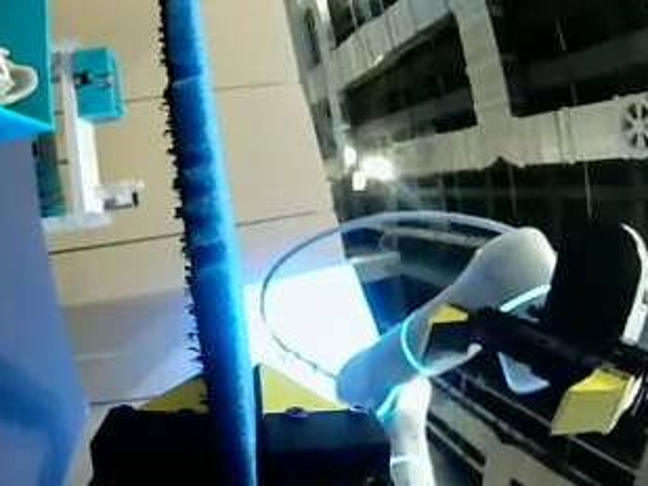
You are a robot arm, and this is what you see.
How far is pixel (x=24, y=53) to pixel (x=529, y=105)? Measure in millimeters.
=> 4764
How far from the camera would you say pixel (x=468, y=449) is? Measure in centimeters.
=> 597.4
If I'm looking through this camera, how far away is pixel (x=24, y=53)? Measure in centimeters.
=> 52.5
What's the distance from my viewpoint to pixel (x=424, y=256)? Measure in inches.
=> 242.9
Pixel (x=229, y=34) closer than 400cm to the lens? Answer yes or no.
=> yes
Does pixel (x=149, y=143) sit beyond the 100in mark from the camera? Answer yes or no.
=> no
